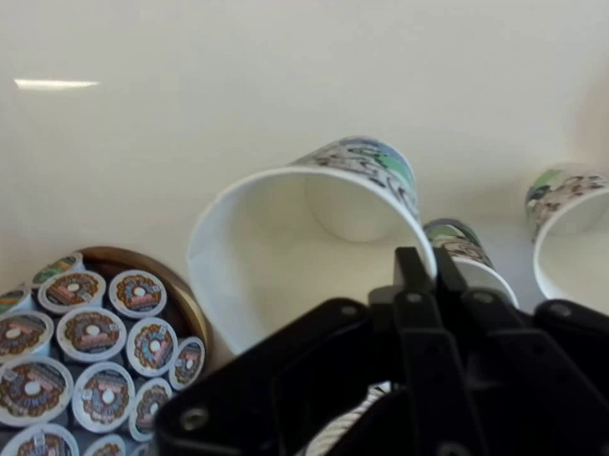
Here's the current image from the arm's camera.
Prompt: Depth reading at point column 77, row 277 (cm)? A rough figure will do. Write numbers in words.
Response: Forty-two centimetres.

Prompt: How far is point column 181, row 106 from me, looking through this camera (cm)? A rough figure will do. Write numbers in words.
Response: Forty-one centimetres.

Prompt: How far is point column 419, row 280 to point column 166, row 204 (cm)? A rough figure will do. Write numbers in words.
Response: Thirty-six centimetres.

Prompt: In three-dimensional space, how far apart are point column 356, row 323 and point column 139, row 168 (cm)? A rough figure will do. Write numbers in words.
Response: Thirty-eight centimetres.

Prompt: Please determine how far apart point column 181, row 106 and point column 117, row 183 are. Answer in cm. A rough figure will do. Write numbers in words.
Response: Eleven centimetres.

